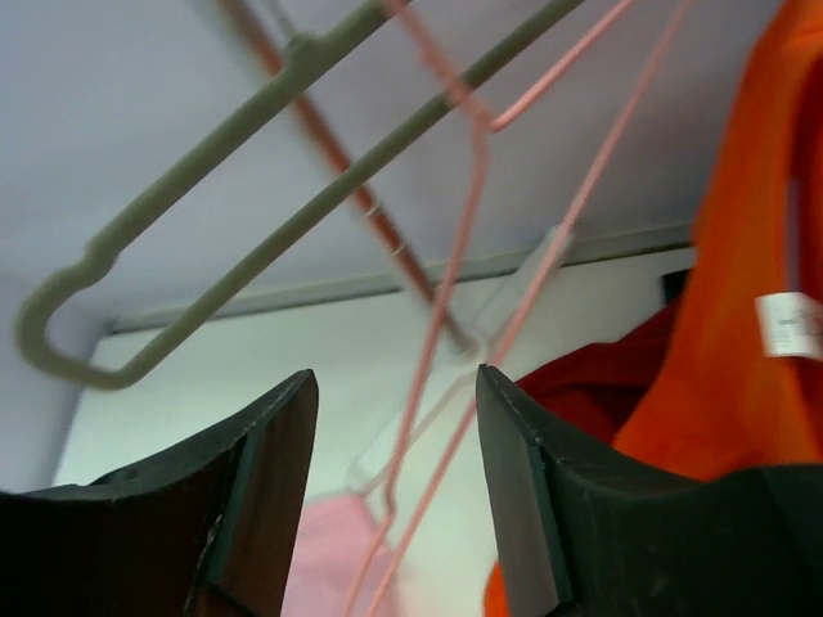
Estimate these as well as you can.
**Question:** left or right of the jaws: the small label near (790, 314)
**Answer:** right

**Question:** how far do I still have to push forward to be even with the small label near (790, 314)
A rough figure will do. Say it as you would aloud.
**Answer:** three centimetres

